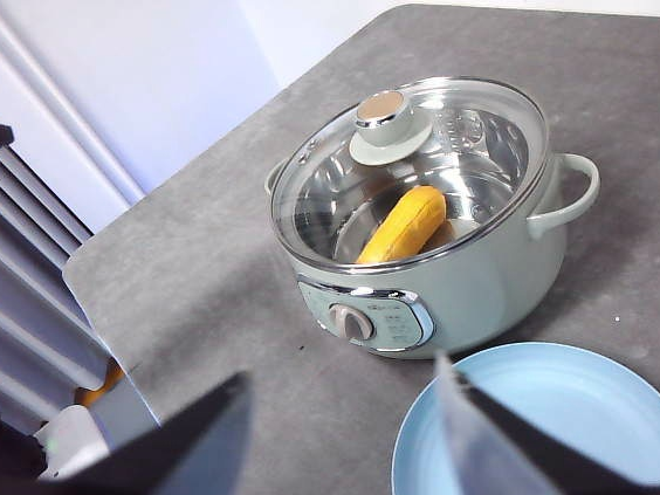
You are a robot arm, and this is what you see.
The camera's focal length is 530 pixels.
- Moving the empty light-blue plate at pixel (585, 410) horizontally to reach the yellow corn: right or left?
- left
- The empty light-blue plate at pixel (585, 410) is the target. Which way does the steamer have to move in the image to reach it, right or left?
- right
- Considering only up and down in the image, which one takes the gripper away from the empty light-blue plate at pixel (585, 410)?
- up
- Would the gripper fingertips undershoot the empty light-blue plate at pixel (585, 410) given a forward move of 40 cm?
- no
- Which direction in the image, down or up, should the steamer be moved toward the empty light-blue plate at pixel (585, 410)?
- down
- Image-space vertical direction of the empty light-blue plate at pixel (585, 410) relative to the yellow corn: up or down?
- down
